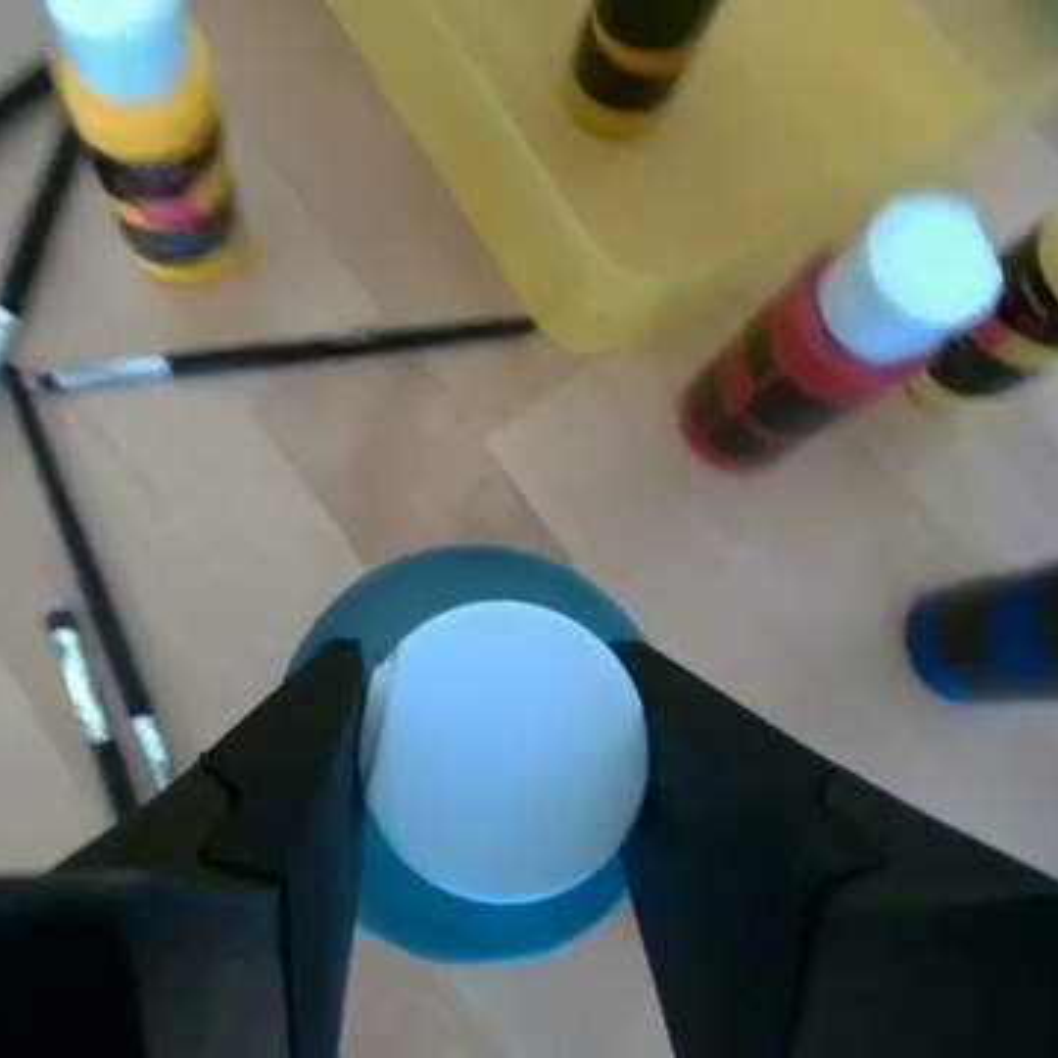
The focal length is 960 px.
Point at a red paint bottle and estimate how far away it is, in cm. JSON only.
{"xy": [874, 304], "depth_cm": 18.5}
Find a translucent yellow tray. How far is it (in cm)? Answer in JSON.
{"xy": [648, 230], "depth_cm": 28.8}
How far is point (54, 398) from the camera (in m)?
0.266
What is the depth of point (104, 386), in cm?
26.7
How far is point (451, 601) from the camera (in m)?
0.106
